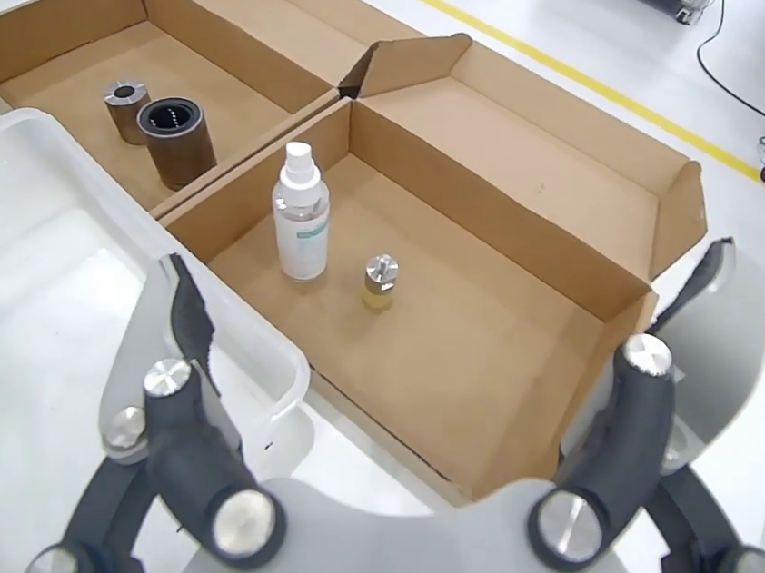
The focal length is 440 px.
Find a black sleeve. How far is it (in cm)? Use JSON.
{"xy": [174, 141], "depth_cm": 35.5}
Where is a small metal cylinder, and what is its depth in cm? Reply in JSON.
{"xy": [122, 107], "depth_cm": 38.7}
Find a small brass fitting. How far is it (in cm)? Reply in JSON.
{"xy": [381, 284], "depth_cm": 33.6}
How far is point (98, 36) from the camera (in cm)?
49.7
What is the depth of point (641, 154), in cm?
51.3
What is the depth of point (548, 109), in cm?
54.1
